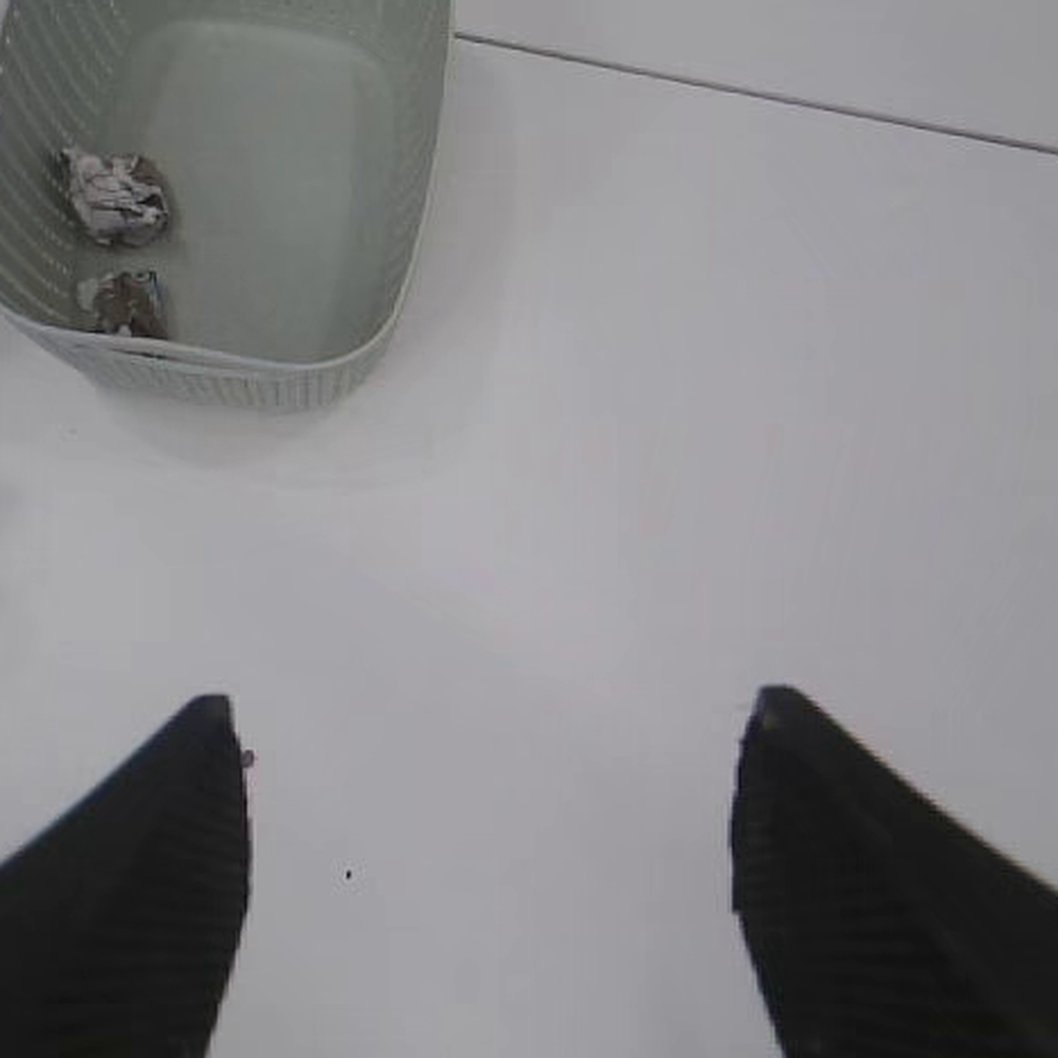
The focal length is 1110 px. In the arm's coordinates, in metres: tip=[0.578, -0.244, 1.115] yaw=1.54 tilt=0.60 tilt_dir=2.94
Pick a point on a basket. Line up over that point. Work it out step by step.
Basket: at (177, 379)
Spot straight below the gripper: (373, 685)
Gap right in the picture ~ -0.073 m
Gap up in the picture ~ 0.111 m
Picture right, in the arm's axes = (cos(yaw), sin(yaw)) = (cos(1.54), sin(1.54)) = (0.031, 1.000)
Picture up, in the arm's axes = (-sin(yaw), cos(yaw)) = (-1.000, 0.031)
Move = gap right * picture right + gap up * picture up = -0.073 * (0.031, 1.000) + 0.111 * (-1.000, 0.031) = (-0.113, -0.070) m
New position = tip + move = (0.578, -0.244) + (-0.113, -0.070) = (0.465, -0.314) m
Distance to move = sqrt((-0.113)**2 + (-0.070)**2) = 0.133 m
Lined up before moving (within 0.02 m)? 0.133 >= 0.02, so no
